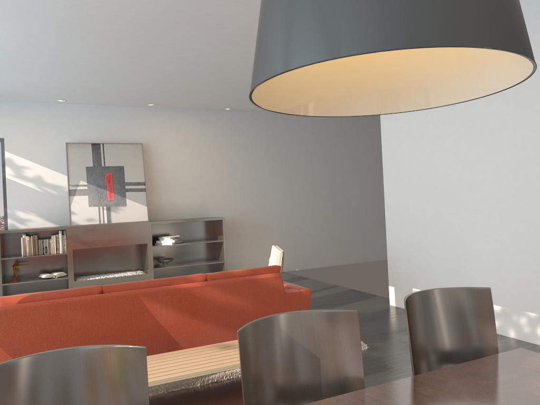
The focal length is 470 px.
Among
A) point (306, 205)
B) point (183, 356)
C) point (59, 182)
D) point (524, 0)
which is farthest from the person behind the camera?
point (306, 205)

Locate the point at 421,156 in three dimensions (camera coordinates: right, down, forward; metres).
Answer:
(1.73, -0.48, 5.37)

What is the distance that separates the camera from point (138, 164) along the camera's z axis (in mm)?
7900

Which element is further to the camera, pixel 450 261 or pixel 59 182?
pixel 59 182

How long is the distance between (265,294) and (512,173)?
2.55m

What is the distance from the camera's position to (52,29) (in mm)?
4502

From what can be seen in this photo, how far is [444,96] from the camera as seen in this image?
1.17 m

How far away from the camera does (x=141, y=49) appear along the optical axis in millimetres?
5188

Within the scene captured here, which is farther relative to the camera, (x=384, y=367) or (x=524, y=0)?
(x=524, y=0)

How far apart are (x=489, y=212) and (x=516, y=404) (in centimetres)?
344

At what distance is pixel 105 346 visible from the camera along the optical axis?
1428 mm

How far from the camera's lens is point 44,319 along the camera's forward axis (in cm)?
307

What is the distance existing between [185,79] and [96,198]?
252cm

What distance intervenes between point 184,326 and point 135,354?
217 centimetres

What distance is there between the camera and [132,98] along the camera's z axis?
7.50 m

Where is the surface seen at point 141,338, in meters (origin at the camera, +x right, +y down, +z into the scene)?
(-0.93, 1.01, 3.38)

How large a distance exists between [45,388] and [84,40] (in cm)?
430

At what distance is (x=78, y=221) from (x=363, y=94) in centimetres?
691

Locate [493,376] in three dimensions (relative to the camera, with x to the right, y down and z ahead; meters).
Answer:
(0.81, 0.64, 1.69)

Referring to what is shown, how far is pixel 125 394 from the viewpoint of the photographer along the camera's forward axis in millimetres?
1403

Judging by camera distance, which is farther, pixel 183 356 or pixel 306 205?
pixel 306 205

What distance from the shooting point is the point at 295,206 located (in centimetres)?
938

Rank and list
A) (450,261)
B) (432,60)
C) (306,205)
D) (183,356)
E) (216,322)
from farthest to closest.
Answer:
(306,205) > (450,261) > (216,322) > (183,356) > (432,60)
